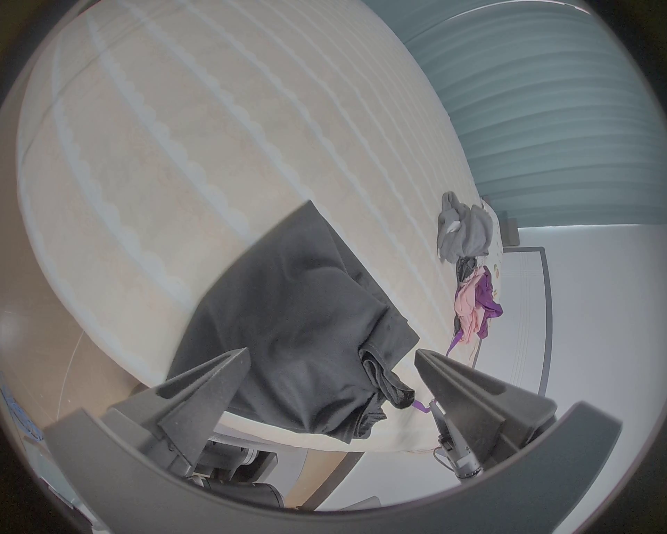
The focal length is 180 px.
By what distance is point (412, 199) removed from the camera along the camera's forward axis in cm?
33.0

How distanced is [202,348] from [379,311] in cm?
20.9

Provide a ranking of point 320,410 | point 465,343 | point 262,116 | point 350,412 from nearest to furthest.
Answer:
1. point 262,116
2. point 320,410
3. point 350,412
4. point 465,343

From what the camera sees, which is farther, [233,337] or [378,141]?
[378,141]

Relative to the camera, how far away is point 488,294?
456 mm

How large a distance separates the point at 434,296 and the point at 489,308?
0.267 metres

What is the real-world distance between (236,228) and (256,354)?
0.113 meters

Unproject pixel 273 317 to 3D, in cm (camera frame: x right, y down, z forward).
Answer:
(-5.3, 4.4, 15.3)

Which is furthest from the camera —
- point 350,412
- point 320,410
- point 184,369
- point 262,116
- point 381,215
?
point 381,215

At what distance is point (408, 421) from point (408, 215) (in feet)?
1.615

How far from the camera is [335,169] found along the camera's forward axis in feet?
0.697

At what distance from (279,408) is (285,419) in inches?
0.70

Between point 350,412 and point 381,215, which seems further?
point 381,215

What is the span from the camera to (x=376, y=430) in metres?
0.270

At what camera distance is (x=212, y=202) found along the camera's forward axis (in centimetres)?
13.2

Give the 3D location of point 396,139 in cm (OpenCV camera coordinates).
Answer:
(13.1, -26.4, 30.8)

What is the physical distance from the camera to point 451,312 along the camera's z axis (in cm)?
48.8

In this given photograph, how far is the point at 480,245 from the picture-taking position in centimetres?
41.5

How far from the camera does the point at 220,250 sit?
5.43 inches

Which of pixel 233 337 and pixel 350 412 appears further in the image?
pixel 350 412

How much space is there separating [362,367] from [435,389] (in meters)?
0.169

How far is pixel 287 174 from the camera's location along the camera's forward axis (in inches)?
6.83

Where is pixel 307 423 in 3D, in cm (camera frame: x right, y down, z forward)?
(-2.9, 17.9, 16.7)
